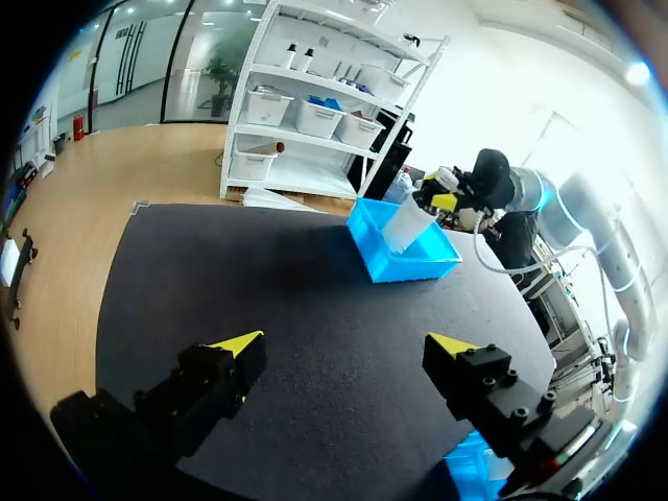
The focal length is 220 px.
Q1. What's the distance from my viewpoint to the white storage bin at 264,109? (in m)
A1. 1.063 m

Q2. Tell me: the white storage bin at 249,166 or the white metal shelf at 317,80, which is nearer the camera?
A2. the white metal shelf

